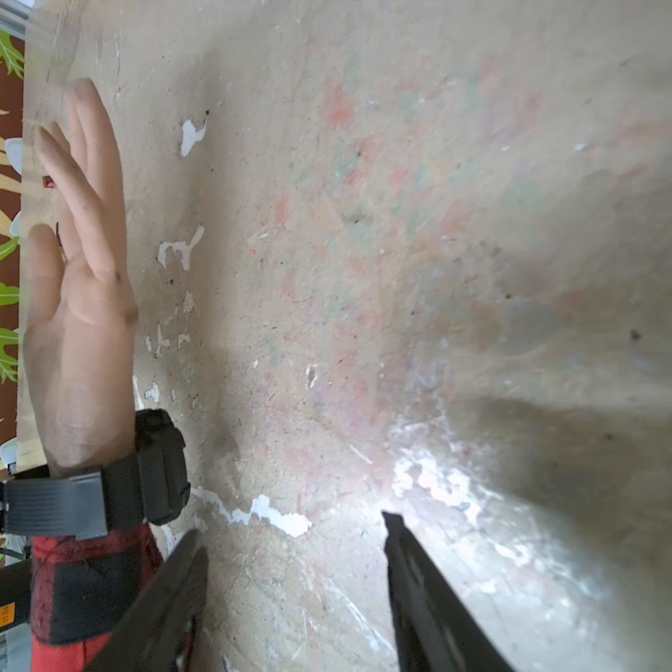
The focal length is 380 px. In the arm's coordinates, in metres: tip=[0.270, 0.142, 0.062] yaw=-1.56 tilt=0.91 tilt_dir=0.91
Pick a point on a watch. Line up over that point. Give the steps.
Watch: at (122, 495)
Where the gripper would land: (405, 495)
Offset right in the image ≈ -0.109 m
Offset up in the image ≈ -0.014 m
Image right, in the arm's axes = (cos(yaw), sin(yaw)) = (cos(-1.56), sin(-1.56)) = (0.011, -1.000)
Image up, in the arm's axes = (-sin(yaw), cos(yaw)) = (1.000, 0.011)
Move = offset right · image right + offset up · image up = -0.109 · (0.011, -1.000) + (-0.014) · (1.000, 0.011) = (-0.015, 0.109) m
Goal = tip + move = (0.270, 0.142) + (-0.015, 0.109) = (0.255, 0.251) m
Length of the move = √((-0.015)² + 0.109²) = 0.110 m
Lined up before moving (within 0.02 m)? 0.110 ≥ 0.02, so no
